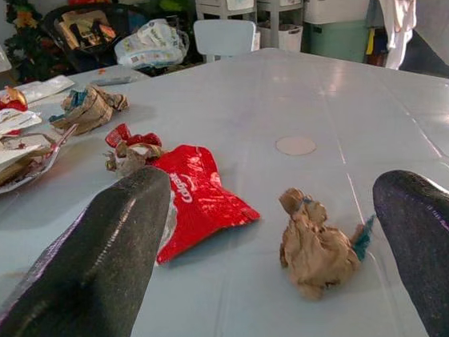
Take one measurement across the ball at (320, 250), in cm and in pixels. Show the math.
True size ~ 5.7 cm
Edges: (283, 235), (359, 266)
Size in pixels = sqrt((359 - 283)**2 + (266 - 235)**2) = 82 px
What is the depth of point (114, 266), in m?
0.065
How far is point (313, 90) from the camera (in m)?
0.563
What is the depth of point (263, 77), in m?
0.631
